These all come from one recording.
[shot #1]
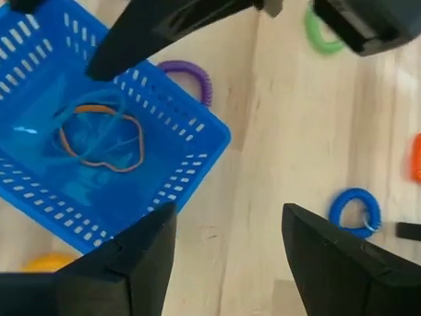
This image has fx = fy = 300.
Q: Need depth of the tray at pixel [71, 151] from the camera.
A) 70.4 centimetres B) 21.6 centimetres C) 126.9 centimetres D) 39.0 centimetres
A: B) 21.6 centimetres
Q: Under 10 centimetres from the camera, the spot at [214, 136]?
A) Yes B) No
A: B) No
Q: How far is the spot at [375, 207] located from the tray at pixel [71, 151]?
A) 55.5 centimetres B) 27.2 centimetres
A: B) 27.2 centimetres
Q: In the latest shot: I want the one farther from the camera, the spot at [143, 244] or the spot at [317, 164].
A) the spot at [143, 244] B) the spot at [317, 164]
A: B) the spot at [317, 164]
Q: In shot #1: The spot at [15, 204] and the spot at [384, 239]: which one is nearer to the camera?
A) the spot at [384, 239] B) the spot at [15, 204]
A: B) the spot at [15, 204]
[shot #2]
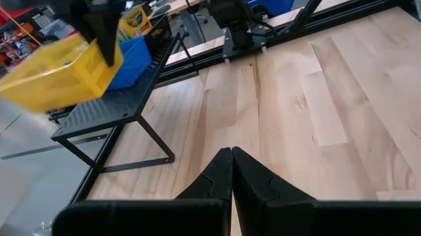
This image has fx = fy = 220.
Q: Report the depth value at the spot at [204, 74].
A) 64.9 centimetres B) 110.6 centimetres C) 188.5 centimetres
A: A) 64.9 centimetres
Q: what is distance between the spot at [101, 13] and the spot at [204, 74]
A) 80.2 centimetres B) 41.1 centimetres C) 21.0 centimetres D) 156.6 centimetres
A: B) 41.1 centimetres
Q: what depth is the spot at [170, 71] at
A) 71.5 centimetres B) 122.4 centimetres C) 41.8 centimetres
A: A) 71.5 centimetres
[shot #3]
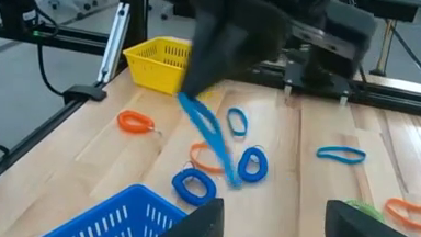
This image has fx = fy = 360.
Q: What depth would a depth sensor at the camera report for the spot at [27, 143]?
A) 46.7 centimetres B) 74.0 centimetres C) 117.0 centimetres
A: A) 46.7 centimetres
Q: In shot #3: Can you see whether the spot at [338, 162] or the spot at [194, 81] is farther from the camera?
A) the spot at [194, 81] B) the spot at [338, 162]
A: B) the spot at [338, 162]
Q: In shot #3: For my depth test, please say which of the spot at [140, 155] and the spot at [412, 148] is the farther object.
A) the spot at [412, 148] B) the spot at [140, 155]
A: A) the spot at [412, 148]
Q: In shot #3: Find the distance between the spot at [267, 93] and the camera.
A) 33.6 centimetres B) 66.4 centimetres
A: B) 66.4 centimetres
